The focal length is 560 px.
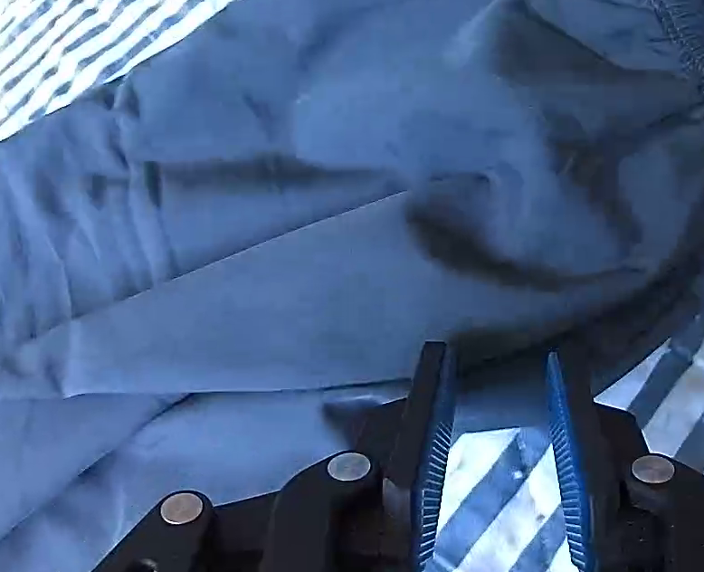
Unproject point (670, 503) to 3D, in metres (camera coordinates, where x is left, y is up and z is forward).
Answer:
(-0.040, -0.031, 0.062)

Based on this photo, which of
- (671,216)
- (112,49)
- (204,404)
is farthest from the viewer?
(112,49)

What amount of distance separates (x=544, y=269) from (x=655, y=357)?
0.132 ft

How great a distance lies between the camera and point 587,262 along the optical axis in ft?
0.442

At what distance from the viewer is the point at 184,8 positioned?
0.758ft

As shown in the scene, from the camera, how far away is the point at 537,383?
0.135 meters

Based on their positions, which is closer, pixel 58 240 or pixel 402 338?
pixel 402 338

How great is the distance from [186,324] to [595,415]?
0.114 m

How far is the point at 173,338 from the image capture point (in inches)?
6.18

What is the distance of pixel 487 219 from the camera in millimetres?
143

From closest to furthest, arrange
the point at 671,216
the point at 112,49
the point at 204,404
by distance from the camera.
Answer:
the point at 671,216, the point at 204,404, the point at 112,49

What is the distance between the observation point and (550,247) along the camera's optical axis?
0.137m

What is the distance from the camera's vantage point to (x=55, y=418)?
161mm

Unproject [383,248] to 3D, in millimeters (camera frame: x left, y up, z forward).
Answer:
(-8, 10, 146)

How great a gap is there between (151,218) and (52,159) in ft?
0.199

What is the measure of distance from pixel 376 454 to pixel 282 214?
0.097 metres

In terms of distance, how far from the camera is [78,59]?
232mm

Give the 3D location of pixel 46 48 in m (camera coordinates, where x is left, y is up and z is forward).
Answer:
(0.168, 0.111, 0.242)

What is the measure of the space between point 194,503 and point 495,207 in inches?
4.16

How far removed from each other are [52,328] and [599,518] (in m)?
0.175

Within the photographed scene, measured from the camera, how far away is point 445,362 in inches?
4.29

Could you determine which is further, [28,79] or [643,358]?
[28,79]
